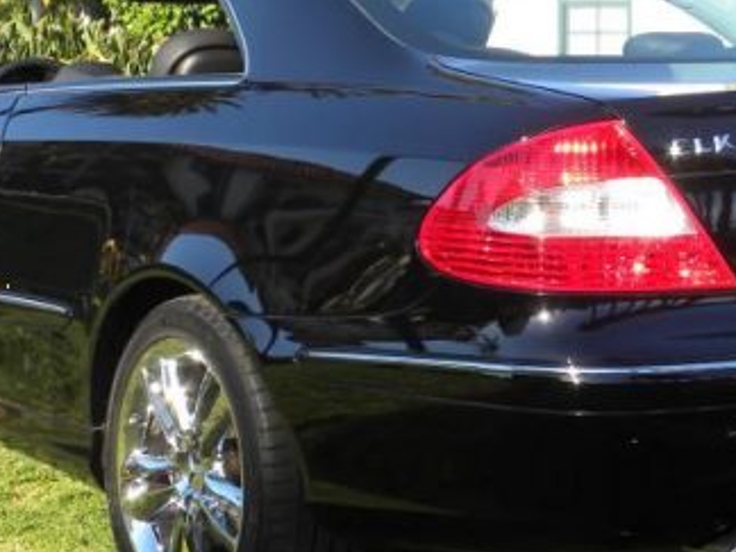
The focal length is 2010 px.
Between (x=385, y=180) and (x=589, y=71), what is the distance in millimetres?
452

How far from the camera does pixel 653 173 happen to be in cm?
339

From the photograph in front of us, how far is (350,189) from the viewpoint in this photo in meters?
3.67

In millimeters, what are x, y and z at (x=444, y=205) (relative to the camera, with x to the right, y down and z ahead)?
(132, -122, 3486)

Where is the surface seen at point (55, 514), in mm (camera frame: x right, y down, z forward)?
(-766, 584, 5009)

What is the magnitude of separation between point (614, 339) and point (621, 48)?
960 millimetres

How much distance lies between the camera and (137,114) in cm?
430

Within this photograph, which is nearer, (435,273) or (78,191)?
(435,273)

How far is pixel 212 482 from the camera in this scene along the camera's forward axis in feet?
13.2

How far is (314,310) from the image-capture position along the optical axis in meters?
3.69

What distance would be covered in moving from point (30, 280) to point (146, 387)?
49 centimetres

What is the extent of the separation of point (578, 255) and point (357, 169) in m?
0.51

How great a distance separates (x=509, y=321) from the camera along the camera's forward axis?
11.1 feet

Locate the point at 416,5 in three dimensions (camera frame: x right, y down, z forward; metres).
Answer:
(0.10, -0.54, 4.01)

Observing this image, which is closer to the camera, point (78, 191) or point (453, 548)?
point (453, 548)

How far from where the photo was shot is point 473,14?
159 inches

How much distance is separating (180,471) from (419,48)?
39.3 inches

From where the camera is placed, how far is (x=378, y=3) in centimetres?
400

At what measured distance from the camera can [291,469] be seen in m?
3.78

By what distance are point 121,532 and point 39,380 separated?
1.49 feet
